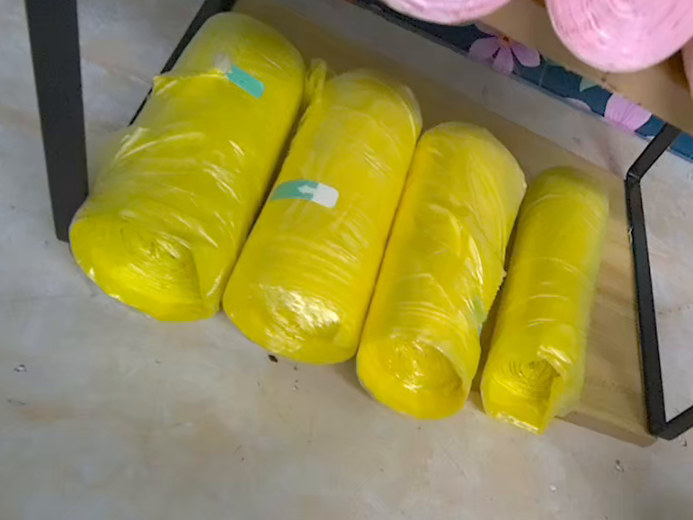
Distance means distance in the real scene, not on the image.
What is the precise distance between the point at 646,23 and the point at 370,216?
0.496ft

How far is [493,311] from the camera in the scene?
286 mm

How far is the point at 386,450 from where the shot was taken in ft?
0.88

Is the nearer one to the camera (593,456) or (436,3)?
(436,3)

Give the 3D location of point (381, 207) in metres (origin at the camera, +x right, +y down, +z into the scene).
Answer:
(0.017, -0.021, 0.276)

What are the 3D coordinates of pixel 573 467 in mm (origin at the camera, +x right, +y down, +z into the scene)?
(114, 99, 283)

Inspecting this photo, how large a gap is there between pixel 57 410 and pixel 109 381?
0.73 inches

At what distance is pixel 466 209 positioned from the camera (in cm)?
27.7

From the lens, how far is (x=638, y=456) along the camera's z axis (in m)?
0.30

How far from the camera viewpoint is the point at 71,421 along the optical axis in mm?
251

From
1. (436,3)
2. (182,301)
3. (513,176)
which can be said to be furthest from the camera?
(513,176)

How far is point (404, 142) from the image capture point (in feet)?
1.00

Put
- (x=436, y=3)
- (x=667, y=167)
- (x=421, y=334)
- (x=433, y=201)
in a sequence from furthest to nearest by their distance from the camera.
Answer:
(x=667, y=167) > (x=433, y=201) > (x=421, y=334) > (x=436, y=3)

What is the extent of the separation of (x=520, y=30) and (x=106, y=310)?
7.91 inches

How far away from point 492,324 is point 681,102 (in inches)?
5.60

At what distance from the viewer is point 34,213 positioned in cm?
29.9

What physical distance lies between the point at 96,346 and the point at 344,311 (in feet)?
0.32

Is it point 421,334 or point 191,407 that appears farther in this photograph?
point 191,407

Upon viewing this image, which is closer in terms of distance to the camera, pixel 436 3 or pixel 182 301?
pixel 436 3

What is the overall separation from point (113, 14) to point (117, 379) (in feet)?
0.66

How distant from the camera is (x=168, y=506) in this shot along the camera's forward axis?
0.24m

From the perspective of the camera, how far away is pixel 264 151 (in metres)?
0.29

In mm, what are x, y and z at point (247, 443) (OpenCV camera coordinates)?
(-38, 71, 259)
